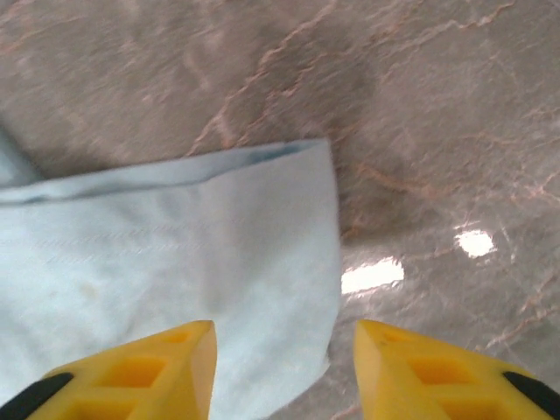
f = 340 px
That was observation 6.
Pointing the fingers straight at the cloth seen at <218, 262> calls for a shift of 1 inch to the left and 0 inches up.
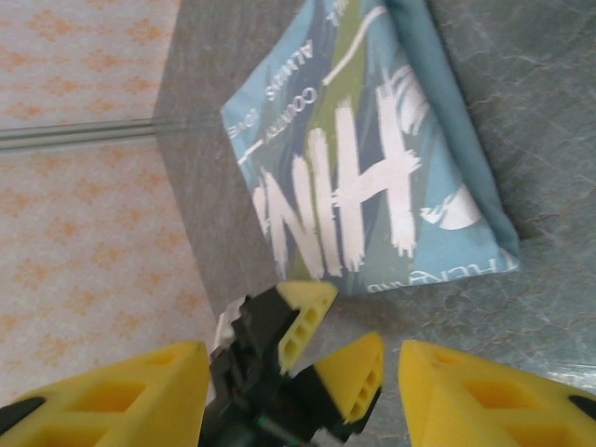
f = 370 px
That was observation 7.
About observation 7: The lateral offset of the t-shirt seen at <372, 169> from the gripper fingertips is 2 inches to the right.
